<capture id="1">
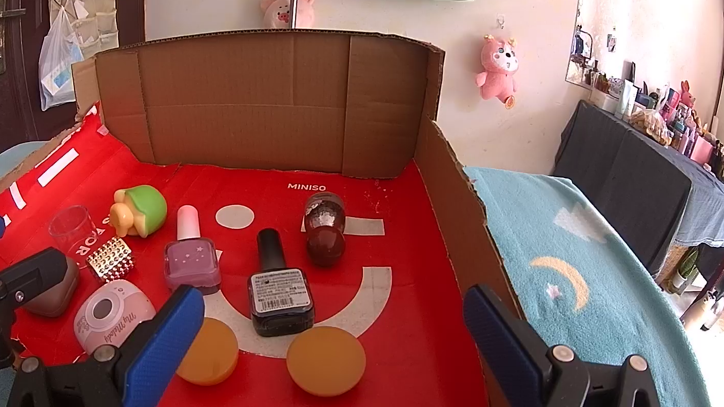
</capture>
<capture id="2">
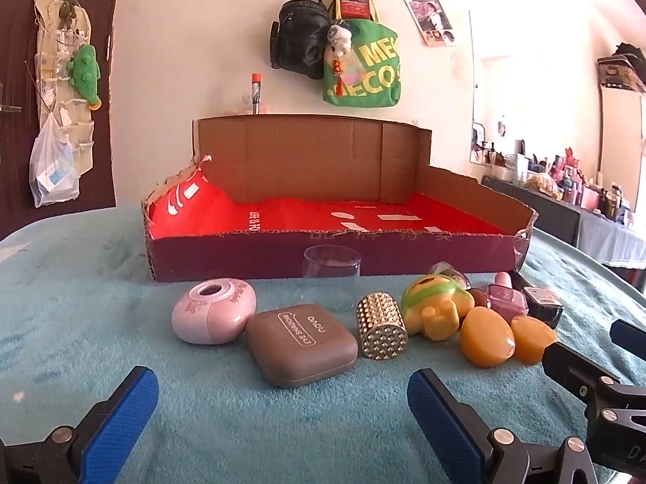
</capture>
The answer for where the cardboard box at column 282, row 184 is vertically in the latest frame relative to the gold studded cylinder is up.
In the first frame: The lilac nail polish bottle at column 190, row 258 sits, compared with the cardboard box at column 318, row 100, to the left in the photo.
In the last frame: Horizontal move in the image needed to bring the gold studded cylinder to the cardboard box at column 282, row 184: left.
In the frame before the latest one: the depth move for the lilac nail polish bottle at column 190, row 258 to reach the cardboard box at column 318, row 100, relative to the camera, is farther
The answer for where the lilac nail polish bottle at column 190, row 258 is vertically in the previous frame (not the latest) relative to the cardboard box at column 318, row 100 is down.
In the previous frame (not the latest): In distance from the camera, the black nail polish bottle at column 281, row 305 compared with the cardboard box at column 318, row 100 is closer.
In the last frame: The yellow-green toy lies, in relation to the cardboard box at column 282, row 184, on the right side of it in the image.
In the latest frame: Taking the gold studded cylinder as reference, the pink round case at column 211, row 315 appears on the left side in the photo.
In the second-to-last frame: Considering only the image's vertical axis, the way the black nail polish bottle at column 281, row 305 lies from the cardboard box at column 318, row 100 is down.
